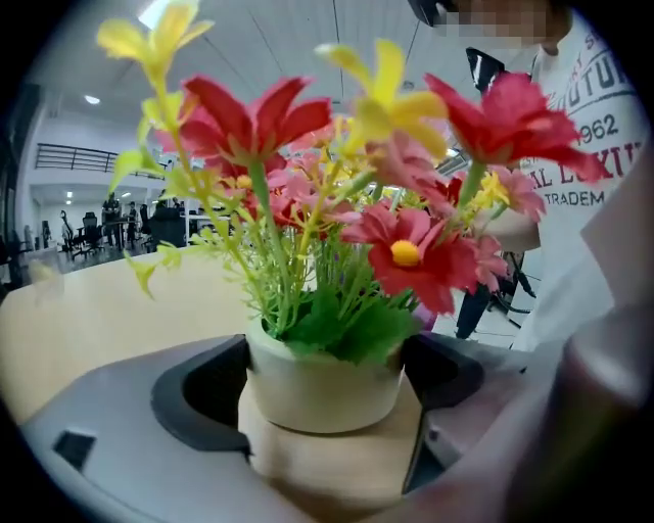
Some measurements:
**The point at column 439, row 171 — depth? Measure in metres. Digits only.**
2.90

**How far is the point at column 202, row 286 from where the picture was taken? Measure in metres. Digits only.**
0.36

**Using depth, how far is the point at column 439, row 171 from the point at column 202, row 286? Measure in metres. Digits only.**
4.55

